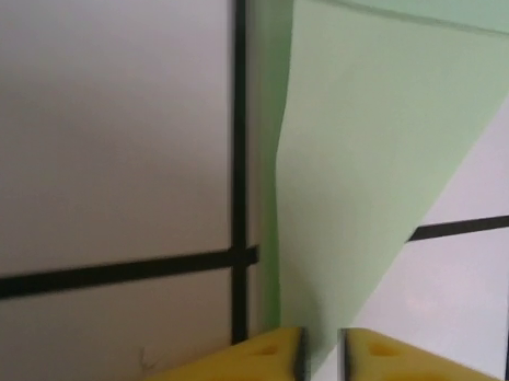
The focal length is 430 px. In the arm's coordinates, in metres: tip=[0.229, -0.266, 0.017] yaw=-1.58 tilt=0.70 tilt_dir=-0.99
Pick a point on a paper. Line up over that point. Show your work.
Paper: pixel (386, 145)
Where the gripper would land: (301, 333)
Error right in the image ~ 0.025 m
Error up in the image ~ 0.044 m
Image right, in the arm's axes = (cos(yaw), sin(yaw)) = (cos(-1.58), sin(-1.58)) = (-0.009, -1.000)
Image up, in the arm's axes = (-sin(yaw), cos(yaw)) = (1.000, -0.009)
Move = error right * image right + error up * image up = 0.025 * (-0.009, -1.000) + 0.044 * (1.000, -0.009) = (0.044, -0.025) m
Goal = tip + move = (0.229, -0.266) + (0.044, -0.025) = (0.273, -0.291) m
Distance to move = sqrt(0.044**2 + (-0.025)**2) = 0.051 m
Lined up before moving (within 0.02 m)? 0.051 >= 0.02, so no
